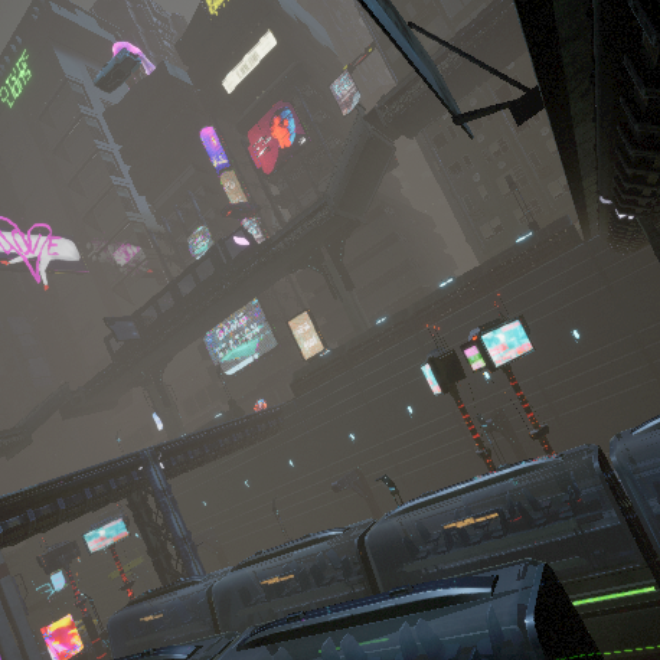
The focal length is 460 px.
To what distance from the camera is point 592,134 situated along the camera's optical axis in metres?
10.7

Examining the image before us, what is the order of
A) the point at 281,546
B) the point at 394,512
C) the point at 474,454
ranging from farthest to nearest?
the point at 474,454
the point at 281,546
the point at 394,512

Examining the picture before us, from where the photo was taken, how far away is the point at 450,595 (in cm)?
741

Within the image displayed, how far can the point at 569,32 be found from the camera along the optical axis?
6484mm

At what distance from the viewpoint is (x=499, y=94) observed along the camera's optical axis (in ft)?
124

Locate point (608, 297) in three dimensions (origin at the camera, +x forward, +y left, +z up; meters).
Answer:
(25.64, -16.28, 1.85)

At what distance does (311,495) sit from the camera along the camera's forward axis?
123ft

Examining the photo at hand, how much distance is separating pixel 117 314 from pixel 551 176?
2455 inches

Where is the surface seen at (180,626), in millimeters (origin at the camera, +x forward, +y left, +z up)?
(22146, 7170, -14440)

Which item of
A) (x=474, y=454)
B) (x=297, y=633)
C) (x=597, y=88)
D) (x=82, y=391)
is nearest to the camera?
(x=597, y=88)

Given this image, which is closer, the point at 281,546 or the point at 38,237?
the point at 281,546

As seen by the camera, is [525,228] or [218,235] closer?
[525,228]

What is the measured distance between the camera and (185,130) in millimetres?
56866

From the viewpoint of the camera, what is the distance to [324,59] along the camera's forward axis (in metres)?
58.2

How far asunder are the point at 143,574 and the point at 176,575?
89.0 ft

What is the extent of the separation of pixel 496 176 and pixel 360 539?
34.0m

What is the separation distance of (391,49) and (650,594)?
147 feet

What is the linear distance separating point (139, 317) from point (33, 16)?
60.2 meters

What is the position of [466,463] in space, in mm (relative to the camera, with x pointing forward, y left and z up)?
(30633, -9505, -9299)

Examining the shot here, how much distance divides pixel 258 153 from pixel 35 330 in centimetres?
5817

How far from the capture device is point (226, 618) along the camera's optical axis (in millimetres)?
19019

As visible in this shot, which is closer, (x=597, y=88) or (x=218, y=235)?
(x=597, y=88)

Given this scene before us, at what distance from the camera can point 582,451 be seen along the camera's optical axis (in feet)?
88.2
